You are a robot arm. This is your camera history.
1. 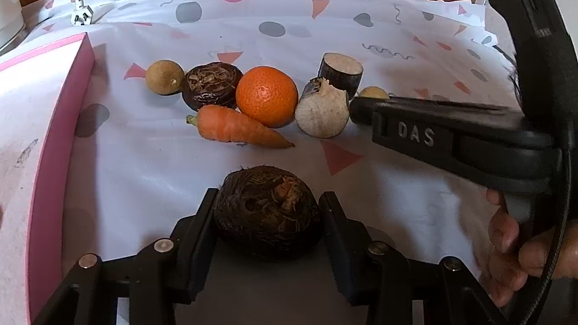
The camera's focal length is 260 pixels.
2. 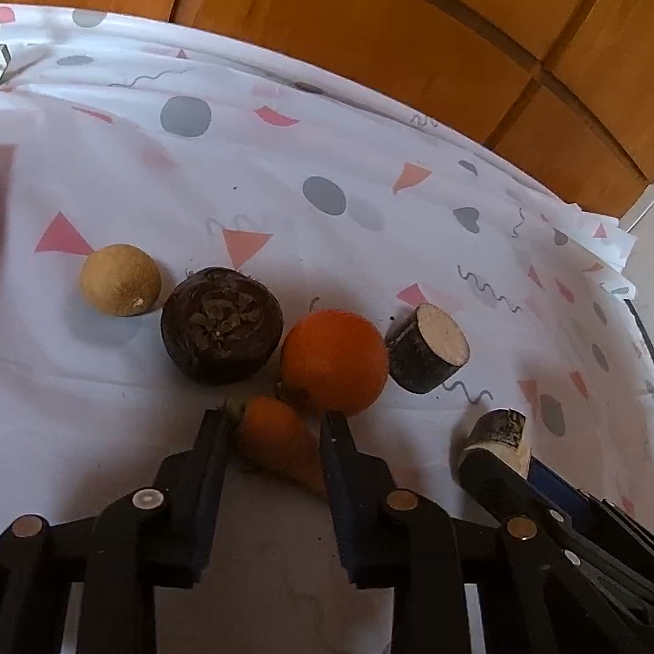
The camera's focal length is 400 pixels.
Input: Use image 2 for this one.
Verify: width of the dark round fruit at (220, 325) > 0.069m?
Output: No.
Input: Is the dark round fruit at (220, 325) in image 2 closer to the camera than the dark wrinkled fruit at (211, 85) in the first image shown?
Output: Yes.
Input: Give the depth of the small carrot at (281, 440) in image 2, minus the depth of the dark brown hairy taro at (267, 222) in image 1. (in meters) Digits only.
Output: 0.024
